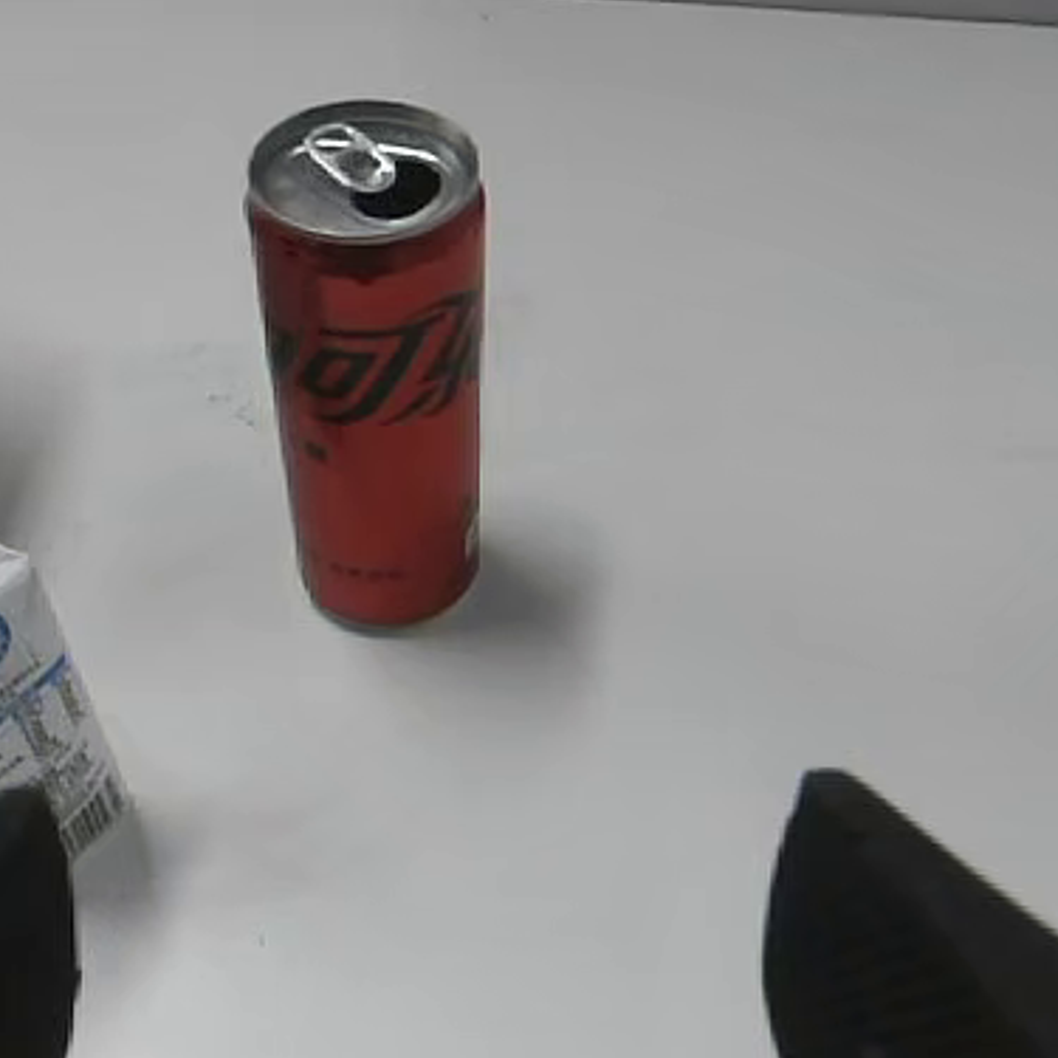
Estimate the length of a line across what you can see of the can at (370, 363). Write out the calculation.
Real span: about 5.0 cm
Edge pixels: (272, 363), (478, 363)
Span in pixels = 478 - 272 = 206 px
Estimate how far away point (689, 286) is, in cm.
50.1
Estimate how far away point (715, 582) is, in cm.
41.2
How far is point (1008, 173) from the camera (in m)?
0.54
